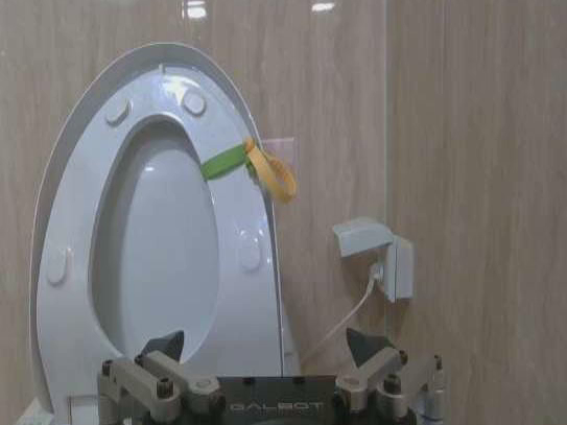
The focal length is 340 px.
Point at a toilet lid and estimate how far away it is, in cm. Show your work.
Location: (149, 250)
Edges: (34, 239), (272, 219)
Apparent span = √((272 - 34)² + (239 - 219)²) = 239 px
Physical span ≈ 38.3 cm
Depth = focal length · physical span / apparent span = 340 · 38.3 / 239 = 54.5 cm
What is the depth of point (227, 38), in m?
0.837
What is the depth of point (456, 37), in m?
0.546
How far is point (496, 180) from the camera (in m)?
0.467
